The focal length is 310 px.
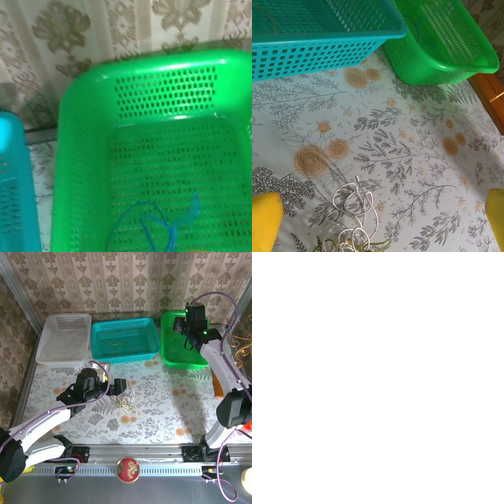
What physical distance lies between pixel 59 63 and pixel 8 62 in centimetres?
6.5

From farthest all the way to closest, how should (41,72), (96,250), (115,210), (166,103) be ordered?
1. (166,103)
2. (41,72)
3. (115,210)
4. (96,250)

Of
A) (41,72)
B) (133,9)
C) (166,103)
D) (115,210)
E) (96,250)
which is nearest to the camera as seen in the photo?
(96,250)

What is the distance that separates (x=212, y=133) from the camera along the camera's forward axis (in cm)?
44.0

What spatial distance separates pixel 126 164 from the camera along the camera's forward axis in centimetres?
42.5

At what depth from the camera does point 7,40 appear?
1.205 feet

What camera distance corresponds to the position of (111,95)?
41.9cm

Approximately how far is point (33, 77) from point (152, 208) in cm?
23.5

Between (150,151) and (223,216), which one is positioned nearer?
(223,216)

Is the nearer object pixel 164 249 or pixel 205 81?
pixel 164 249

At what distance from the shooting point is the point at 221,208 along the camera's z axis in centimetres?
38.1

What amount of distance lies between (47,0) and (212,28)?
0.203 metres

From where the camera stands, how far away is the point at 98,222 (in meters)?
0.364

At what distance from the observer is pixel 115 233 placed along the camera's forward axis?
1.220ft

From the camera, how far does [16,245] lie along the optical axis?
0.373m

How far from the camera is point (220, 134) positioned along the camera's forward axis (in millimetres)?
438

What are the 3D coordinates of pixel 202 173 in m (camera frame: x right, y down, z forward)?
(0.100, 0.063, 0.409)

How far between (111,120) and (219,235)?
20.4 cm

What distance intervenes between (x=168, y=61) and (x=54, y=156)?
21.2 centimetres

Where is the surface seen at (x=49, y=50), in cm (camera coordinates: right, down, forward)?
(-9.6, -9.4, 38.7)

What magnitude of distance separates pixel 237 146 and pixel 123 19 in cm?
22.2

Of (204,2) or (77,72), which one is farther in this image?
(77,72)

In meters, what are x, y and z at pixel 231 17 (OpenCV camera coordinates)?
(0.127, -0.131, 0.395)
